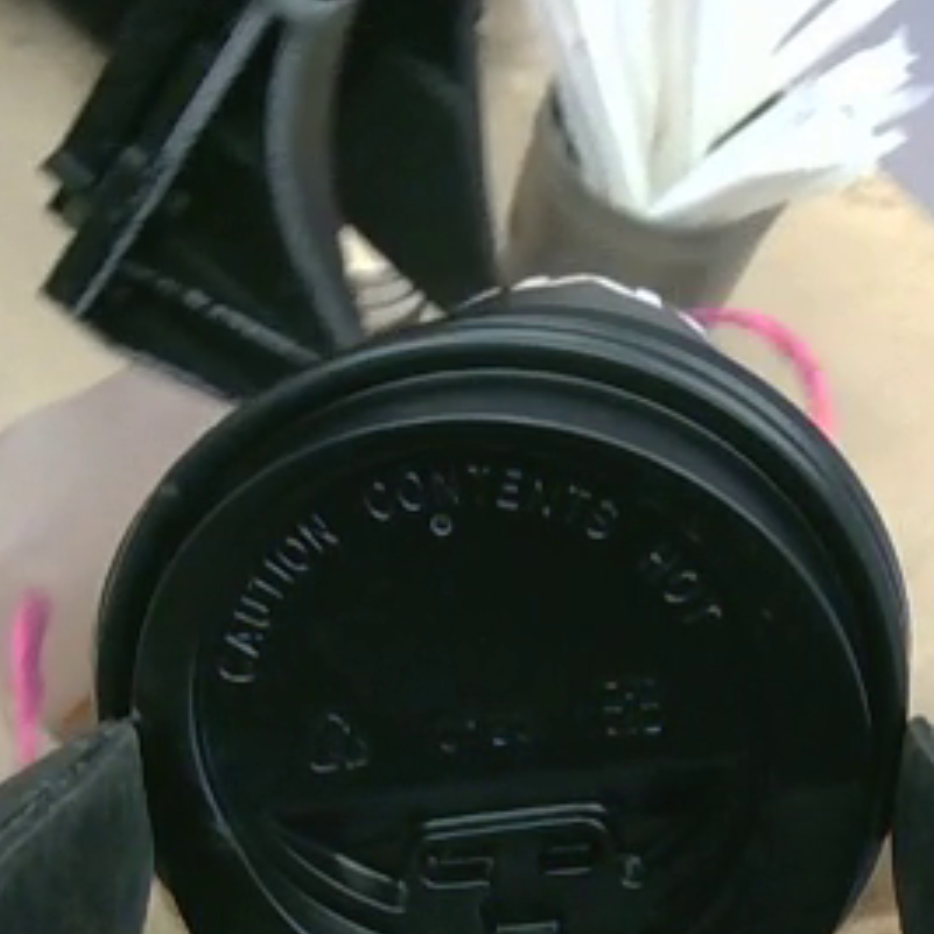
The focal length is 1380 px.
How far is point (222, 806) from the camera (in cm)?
14.5
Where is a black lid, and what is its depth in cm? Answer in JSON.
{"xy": [505, 634], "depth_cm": 13.8}
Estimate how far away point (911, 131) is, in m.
0.736
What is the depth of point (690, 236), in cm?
54.6
